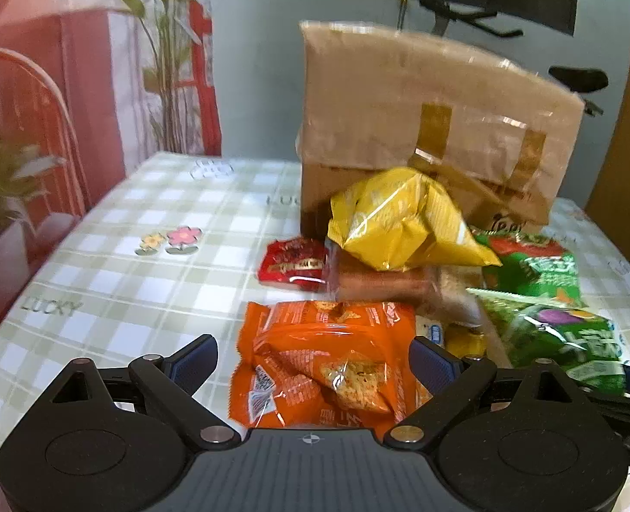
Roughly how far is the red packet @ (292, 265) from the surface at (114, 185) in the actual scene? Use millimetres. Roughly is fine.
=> 402
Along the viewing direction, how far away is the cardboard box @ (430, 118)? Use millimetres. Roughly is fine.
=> 254
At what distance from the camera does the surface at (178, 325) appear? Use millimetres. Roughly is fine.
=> 257
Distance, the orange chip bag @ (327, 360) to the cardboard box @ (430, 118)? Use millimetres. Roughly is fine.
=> 218
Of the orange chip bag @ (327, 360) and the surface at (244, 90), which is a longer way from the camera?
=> surface at (244, 90)
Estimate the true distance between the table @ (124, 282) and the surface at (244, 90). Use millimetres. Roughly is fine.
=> 1024
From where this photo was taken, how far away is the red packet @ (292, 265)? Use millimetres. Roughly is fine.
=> 307
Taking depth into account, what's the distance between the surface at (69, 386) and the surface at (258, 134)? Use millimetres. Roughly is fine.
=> 1287
